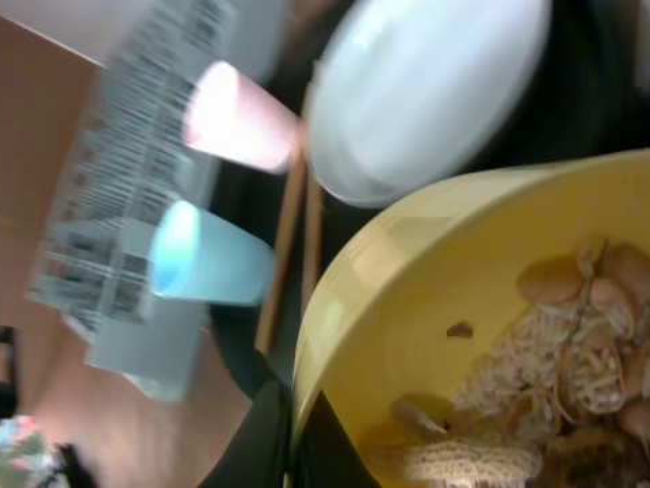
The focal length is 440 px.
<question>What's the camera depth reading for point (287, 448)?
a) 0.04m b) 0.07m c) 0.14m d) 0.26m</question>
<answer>b) 0.07m</answer>
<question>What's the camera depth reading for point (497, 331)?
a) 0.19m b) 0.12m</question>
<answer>b) 0.12m</answer>
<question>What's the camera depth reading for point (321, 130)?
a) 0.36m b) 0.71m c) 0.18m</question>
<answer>a) 0.36m</answer>
